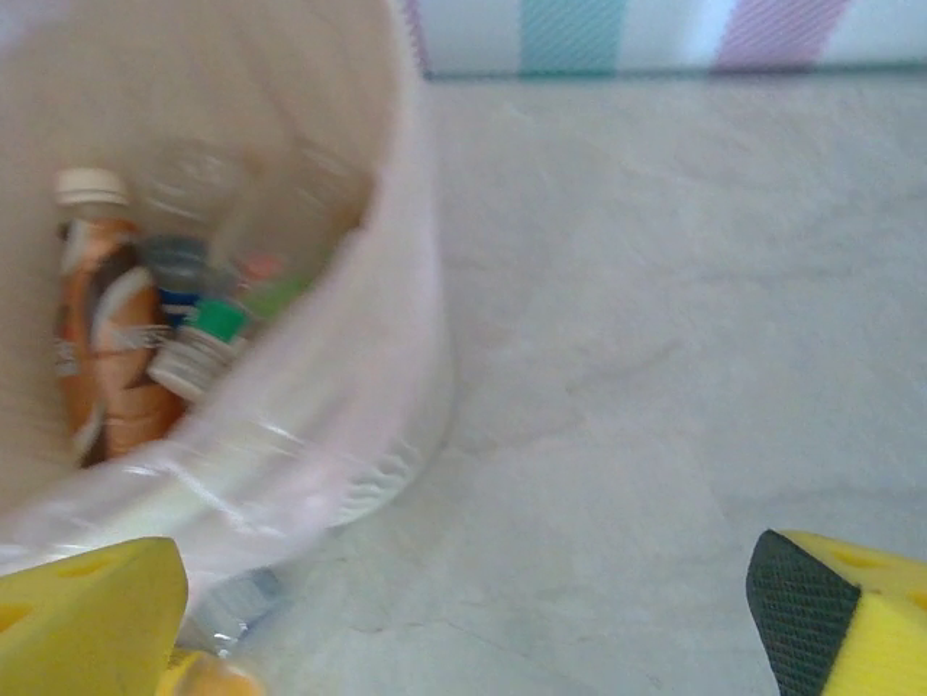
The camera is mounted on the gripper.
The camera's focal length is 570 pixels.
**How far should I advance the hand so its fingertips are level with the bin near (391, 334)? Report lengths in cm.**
6.8 cm

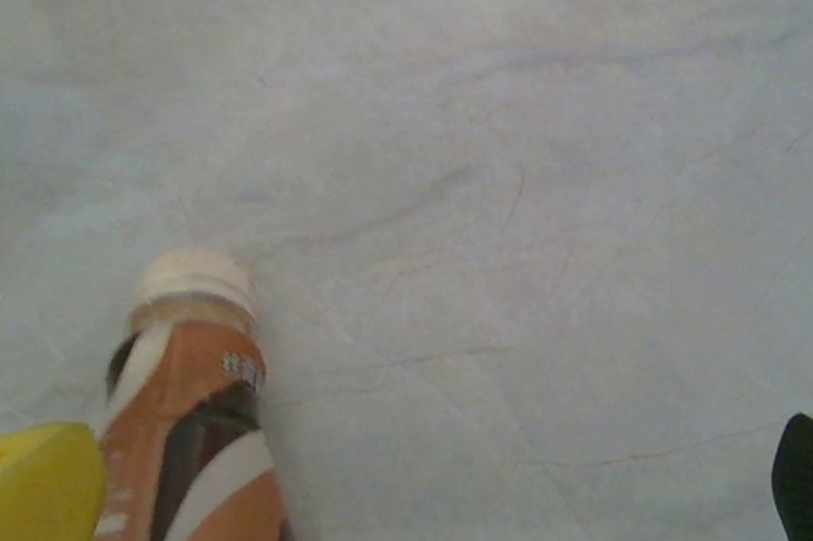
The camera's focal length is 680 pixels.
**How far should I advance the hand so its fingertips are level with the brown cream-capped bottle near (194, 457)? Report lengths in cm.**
2.8 cm

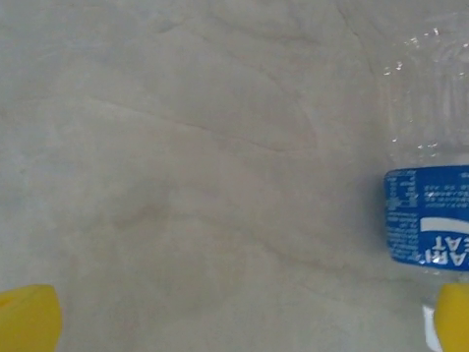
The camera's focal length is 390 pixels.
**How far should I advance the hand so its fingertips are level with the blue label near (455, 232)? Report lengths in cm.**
6.6 cm

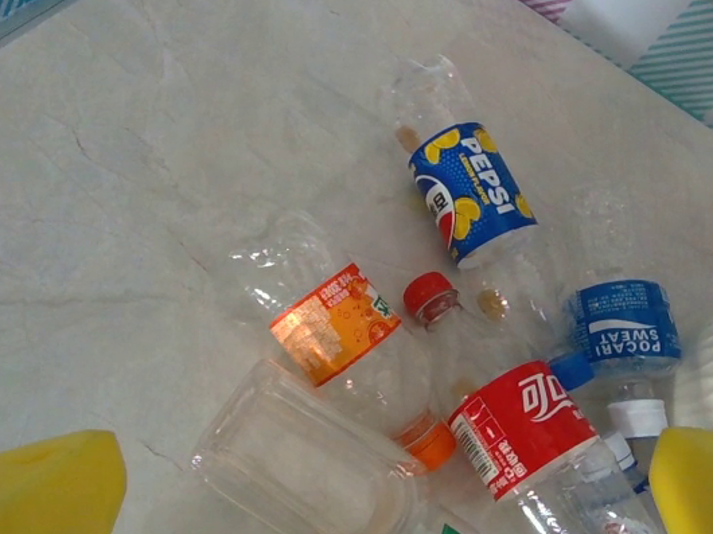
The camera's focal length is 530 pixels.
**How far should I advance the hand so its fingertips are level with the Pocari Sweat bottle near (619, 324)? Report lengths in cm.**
18.8 cm

